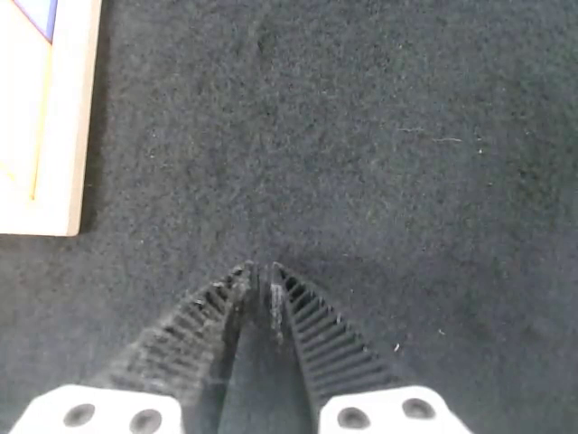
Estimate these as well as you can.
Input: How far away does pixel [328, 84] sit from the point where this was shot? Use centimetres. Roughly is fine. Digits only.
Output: 14
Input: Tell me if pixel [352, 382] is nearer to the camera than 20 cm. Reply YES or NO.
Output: YES
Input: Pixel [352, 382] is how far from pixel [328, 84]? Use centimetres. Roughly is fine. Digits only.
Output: 10
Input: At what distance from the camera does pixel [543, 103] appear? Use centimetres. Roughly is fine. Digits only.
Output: 14
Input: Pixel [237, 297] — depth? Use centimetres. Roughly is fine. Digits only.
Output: 11
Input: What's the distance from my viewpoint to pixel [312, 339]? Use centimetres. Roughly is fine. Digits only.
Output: 9
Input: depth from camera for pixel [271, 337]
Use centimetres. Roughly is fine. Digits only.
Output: 13
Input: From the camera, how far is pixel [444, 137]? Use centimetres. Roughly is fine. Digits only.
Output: 14
